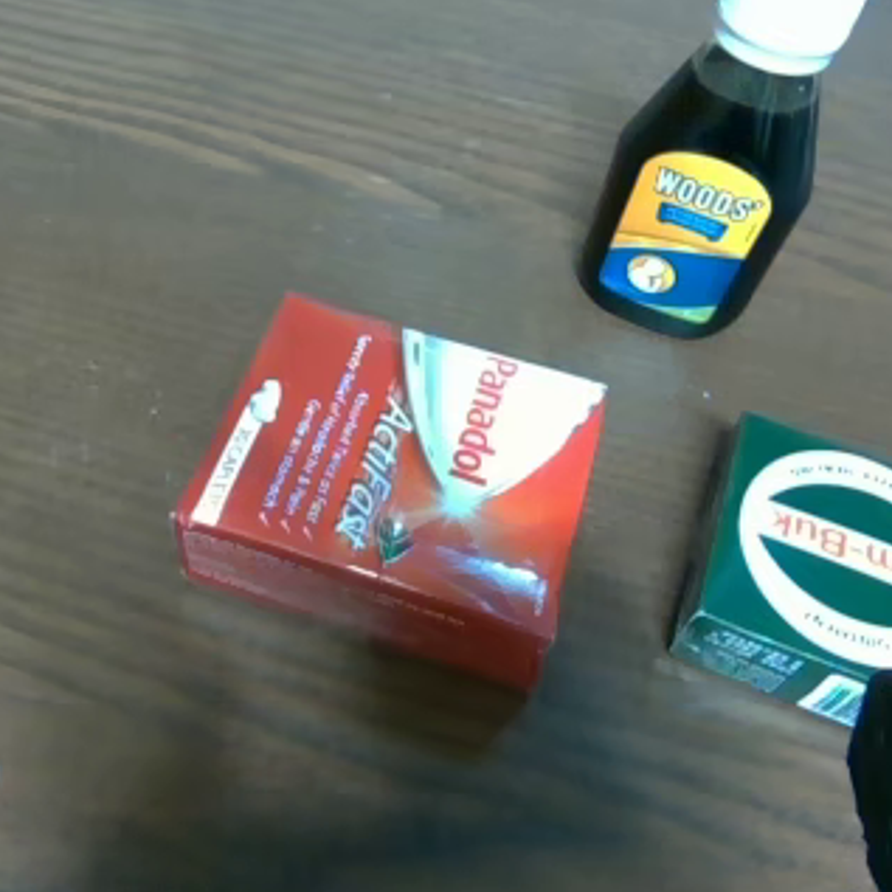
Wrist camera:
> If the camera rolled a full turn around its lens axis, which side of the image would the green Zam-Buk box located at (837,595) be on, right or left?
right
> Which way should the camera pan to push the bottle located at (707,184) out of the frame as quickly as possible: right or left?
left
